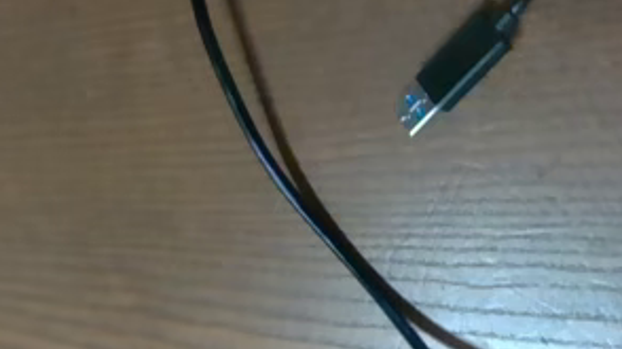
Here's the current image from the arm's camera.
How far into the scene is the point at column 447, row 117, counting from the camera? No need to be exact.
Somewhere near 8 inches.
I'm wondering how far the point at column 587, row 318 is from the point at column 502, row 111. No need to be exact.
Around 3 inches.
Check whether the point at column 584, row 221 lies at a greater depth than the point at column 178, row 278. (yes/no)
No
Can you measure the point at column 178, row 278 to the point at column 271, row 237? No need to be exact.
Around 2 inches.
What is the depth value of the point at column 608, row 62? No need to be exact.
It's about 7 inches away.
